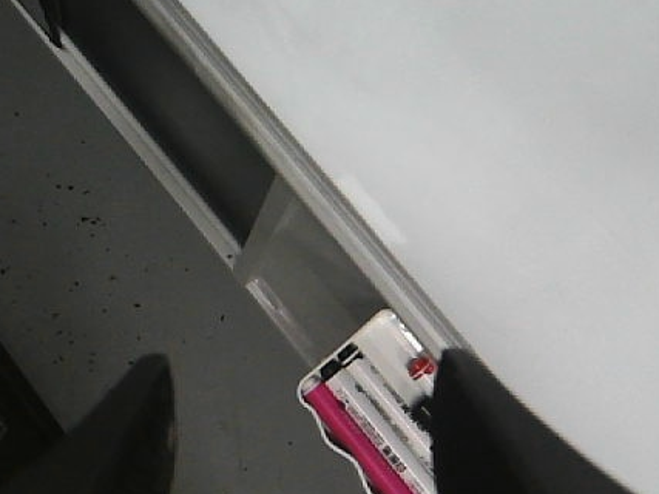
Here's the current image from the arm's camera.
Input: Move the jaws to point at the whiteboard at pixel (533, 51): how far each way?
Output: Right by 81 mm; up by 25 mm.
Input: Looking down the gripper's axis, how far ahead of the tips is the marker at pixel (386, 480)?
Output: 284 mm.
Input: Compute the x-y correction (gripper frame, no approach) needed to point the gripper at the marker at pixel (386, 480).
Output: Right by 49 mm; down by 259 mm.
